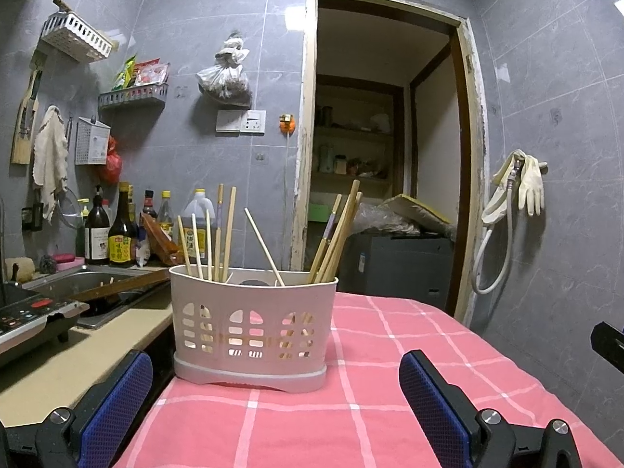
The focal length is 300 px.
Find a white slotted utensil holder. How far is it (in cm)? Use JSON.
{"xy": [254, 329], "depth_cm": 30.4}
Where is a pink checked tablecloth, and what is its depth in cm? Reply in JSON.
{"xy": [271, 449], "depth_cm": 21.6}
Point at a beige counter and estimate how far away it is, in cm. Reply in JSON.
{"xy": [31, 377], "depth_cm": 23.9}
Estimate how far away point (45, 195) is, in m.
0.639
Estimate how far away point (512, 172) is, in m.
0.740
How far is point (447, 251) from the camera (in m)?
1.359
